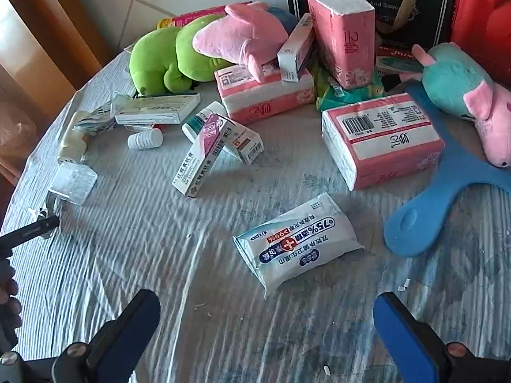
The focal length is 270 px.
Query: How long does the wipes packet at <314, 233> measure from end to end in inches? No need to be exact. Return JSON.
Result: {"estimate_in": 4}
Query: Which one is less deep in the scene, the wipes packet at <314, 233> or the green plush at <165, 62>? Return JSON.
Result: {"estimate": "wipes packet"}
